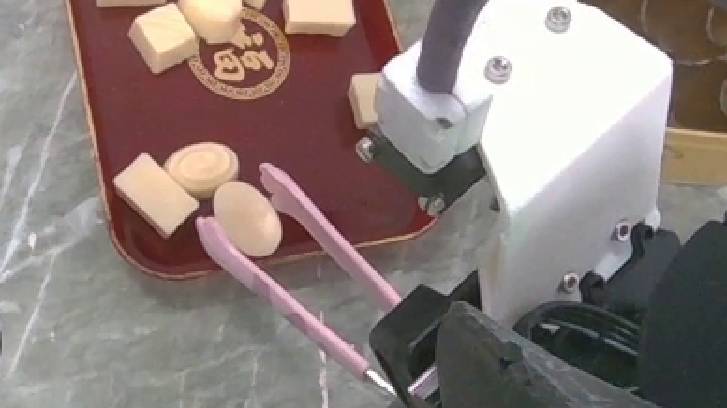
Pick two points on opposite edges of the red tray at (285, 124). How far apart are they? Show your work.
Actual size ~ 16.7 cm
Edge pixels: (81, 75), (390, 16)
Size in the image = sqrt((390 - 81)**2 + (75 - 16)**2) = 315 px
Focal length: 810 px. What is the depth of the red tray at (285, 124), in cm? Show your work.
Distance from the camera = focal length * actual size / size in the image = 810 * 16.7 / 315 = 42.9 cm
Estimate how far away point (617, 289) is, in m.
0.192
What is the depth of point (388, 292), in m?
0.352
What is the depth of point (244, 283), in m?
0.366
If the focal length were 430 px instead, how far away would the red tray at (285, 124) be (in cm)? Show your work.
Distance from the camera = focal length * actual size / size in the image = 430 * 16.7 / 315 = 22.8 cm
